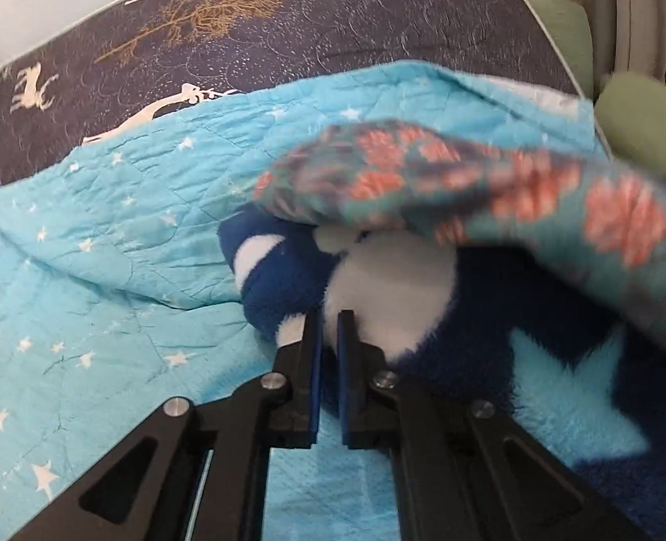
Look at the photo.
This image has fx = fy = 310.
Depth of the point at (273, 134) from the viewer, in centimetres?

34.5

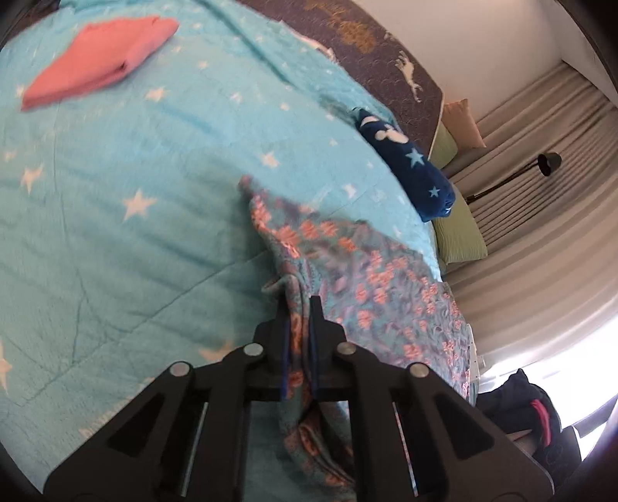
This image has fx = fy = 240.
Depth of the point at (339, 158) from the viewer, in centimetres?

31.5

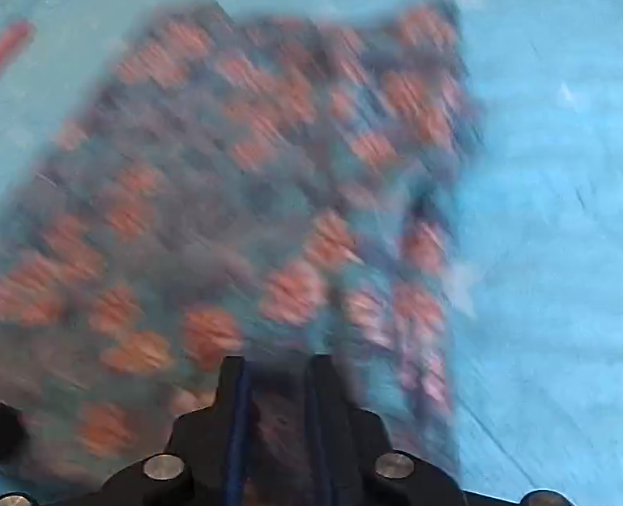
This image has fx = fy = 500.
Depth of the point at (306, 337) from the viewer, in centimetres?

14.0

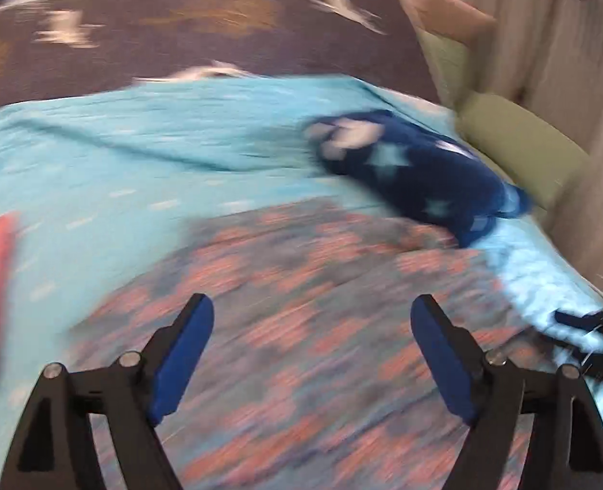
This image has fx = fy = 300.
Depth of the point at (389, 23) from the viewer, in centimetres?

81.4

